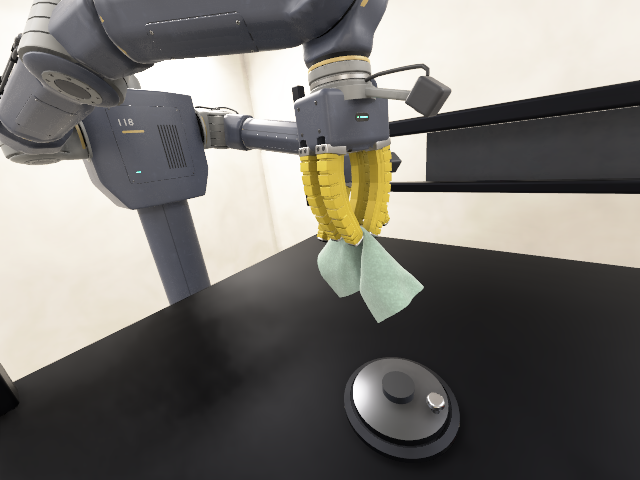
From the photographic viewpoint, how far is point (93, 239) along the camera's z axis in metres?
1.60

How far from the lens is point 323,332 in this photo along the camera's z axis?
58.9 centimetres

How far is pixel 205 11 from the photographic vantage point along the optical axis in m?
0.24

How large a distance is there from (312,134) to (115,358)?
667mm

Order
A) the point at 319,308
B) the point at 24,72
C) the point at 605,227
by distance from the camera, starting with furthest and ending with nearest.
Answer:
the point at 605,227 → the point at 319,308 → the point at 24,72

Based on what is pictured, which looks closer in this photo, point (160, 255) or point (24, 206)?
point (160, 255)

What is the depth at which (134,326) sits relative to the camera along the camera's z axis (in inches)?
27.46

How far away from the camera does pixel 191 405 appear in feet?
1.48

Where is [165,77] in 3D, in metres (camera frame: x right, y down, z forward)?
(-1.054, -1.108, 1.790)

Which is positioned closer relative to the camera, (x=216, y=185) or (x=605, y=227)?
(x=605, y=227)

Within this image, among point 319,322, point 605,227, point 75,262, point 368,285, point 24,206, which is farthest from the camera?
point 75,262

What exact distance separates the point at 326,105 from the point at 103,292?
204.3cm

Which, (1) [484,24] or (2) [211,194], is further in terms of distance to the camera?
(2) [211,194]

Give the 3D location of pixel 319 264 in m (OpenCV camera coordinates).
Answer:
(-0.001, 0.036, 0.389)

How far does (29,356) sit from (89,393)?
153.8cm

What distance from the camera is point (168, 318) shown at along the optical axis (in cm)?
71.6

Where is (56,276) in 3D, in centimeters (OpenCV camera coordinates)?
(-149.6, 20.7, 149.1)

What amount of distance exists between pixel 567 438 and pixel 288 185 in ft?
7.41

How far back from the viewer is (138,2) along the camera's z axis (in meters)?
0.25

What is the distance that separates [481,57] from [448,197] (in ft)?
2.30

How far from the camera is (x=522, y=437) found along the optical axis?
1.137 ft

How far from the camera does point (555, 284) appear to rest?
66.2 cm

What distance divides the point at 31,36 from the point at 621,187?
1261 millimetres
